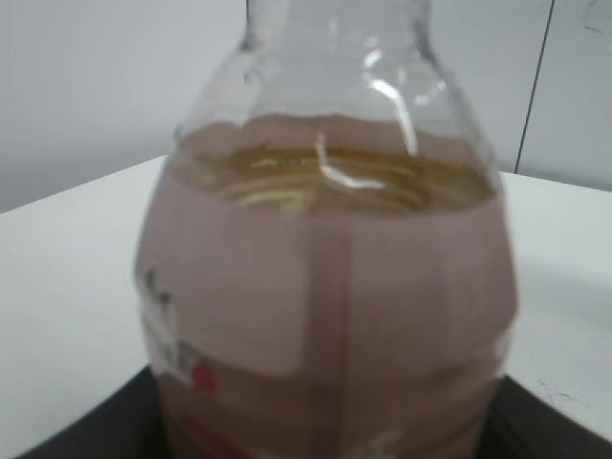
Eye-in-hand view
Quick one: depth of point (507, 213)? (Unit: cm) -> About 42.9 cm
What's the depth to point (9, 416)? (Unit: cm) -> About 22.2 cm
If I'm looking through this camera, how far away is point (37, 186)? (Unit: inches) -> About 20.0 in
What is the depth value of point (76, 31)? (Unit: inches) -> About 19.3 in
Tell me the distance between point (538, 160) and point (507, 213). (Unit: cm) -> About 13.1 cm
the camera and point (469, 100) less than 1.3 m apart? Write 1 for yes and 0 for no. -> 1
